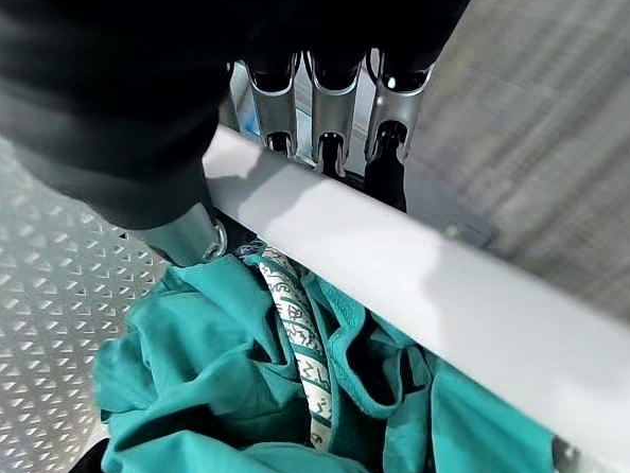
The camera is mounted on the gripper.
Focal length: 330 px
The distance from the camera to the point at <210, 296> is 15.2 centimeters.
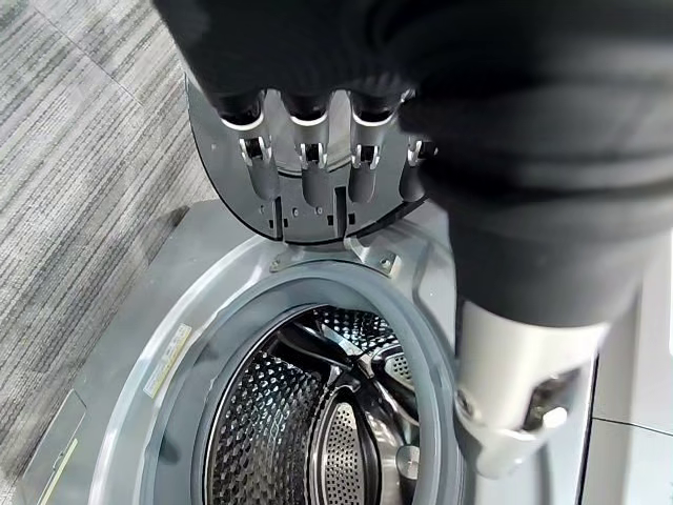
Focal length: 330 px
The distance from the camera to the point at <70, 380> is 52.7 centimeters.
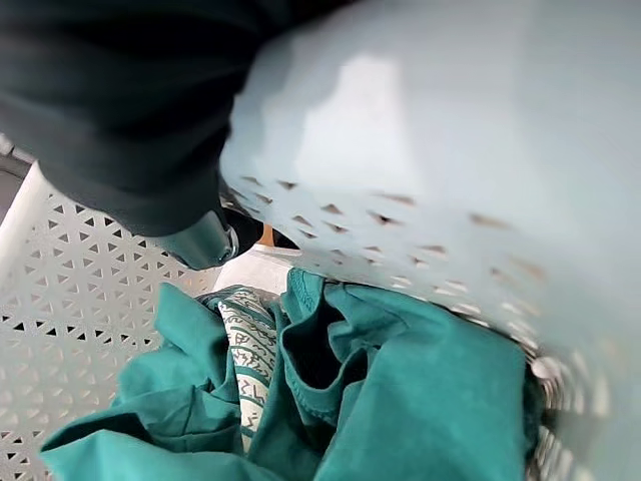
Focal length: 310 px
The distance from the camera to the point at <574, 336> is 6.5 centimeters.
